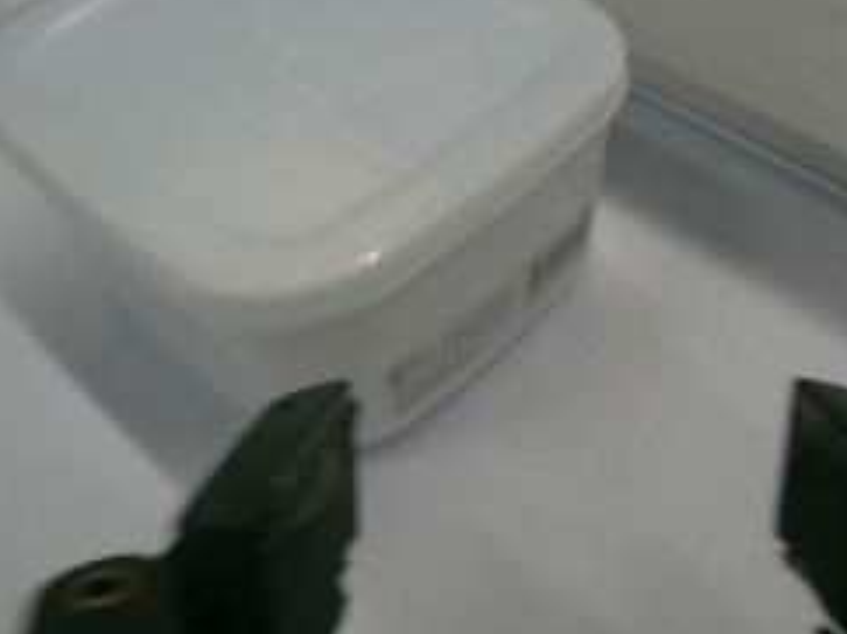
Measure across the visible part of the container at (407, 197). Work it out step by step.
Actual size ~ 11.0 cm
Opposite edges: (57, 206), (589, 206)
Size in the image = 589 - 57 = 532 px
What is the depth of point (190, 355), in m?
0.191
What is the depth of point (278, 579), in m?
0.067
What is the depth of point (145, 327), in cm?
20.6
